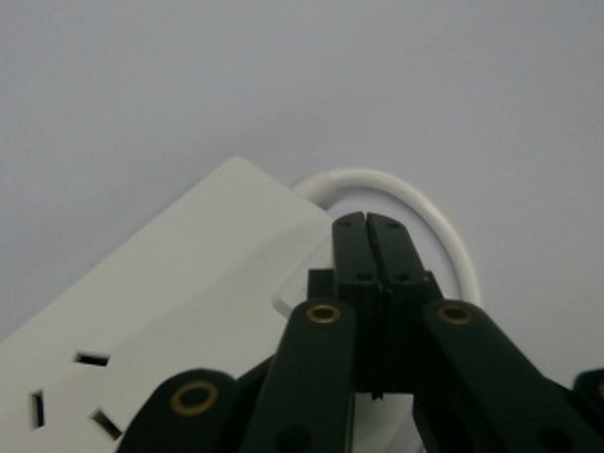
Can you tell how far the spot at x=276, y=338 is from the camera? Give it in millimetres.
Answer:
The spot at x=276, y=338 lies at roughly 102 millimeters from the camera.
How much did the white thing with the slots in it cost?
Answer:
The photo doesn't show its price, so I can't tell.
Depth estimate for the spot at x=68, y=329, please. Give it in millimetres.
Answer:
Relative to the camera, the spot at x=68, y=329 sits at a depth of 102 millimeters.
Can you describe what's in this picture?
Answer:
A black gripper with its jaws closed is held over a white power strip and its white cord, which lie on a plain pale surface.
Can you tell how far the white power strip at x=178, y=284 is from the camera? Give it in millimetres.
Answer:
The depth of the white power strip at x=178, y=284 is 109 millimeters.
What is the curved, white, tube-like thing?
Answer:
A power cord
